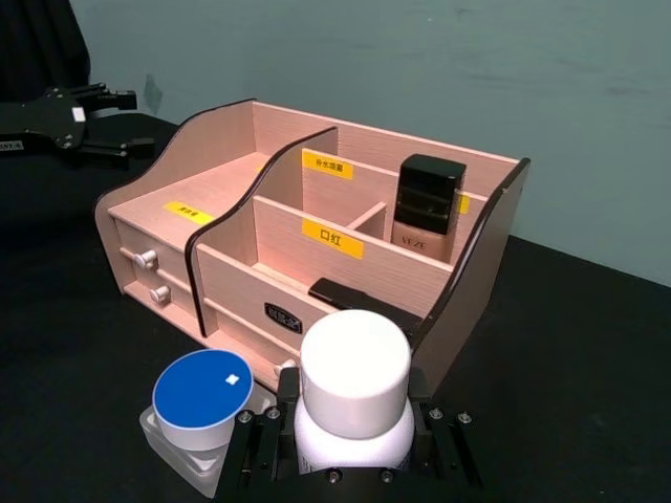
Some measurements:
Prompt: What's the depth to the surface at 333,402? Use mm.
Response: 114

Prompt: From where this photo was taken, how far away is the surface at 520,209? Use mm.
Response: 471

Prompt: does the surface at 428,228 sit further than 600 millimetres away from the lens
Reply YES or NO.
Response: NO.

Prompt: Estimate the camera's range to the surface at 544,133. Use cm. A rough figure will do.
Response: 42

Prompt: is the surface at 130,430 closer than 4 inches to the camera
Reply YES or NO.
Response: NO.

